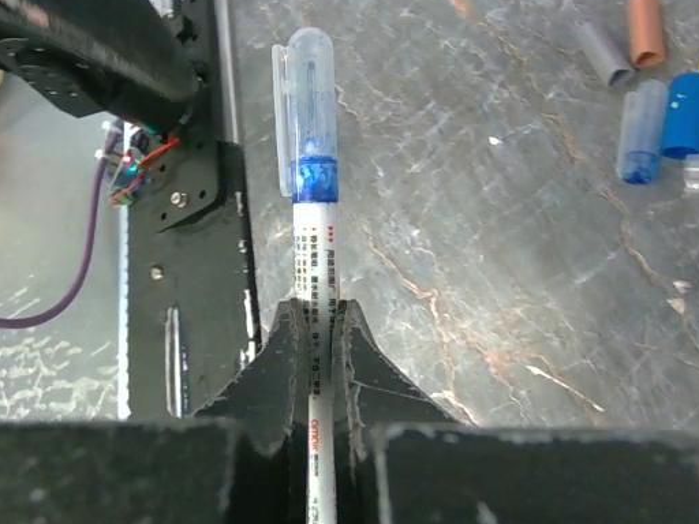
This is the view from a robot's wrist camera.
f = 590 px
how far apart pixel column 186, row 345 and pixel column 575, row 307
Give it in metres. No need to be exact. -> Approximately 0.24m
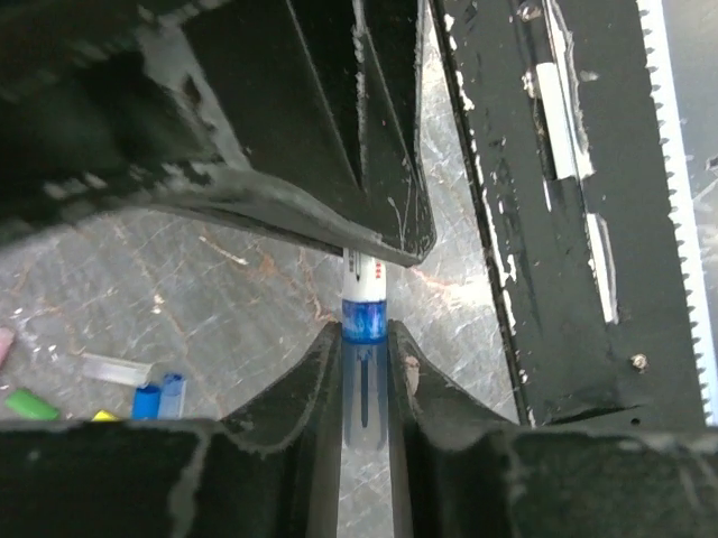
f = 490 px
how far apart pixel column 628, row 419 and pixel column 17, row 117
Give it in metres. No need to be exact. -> Approximately 0.36m
